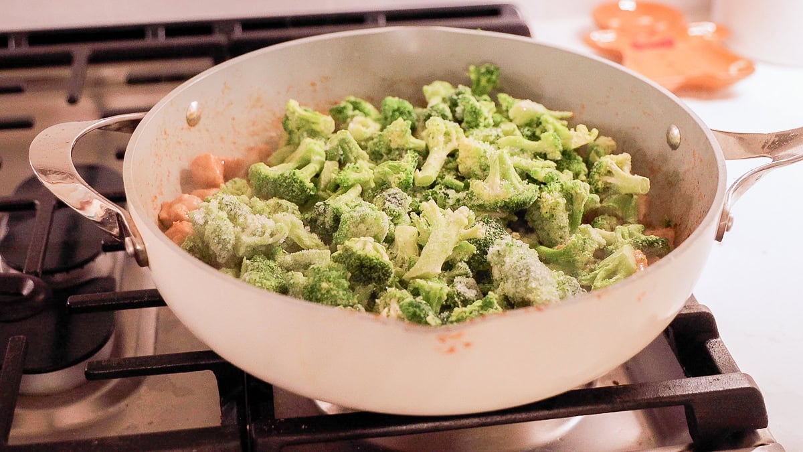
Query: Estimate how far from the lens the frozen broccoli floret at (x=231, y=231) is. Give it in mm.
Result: 533
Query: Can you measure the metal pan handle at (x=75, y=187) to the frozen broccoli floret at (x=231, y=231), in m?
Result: 0.077
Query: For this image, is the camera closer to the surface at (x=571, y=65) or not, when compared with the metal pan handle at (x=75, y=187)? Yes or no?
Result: No.
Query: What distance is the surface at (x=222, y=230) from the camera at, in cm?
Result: 53.1
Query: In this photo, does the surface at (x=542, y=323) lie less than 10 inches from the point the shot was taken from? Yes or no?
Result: No.
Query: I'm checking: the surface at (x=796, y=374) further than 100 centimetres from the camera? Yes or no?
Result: No.
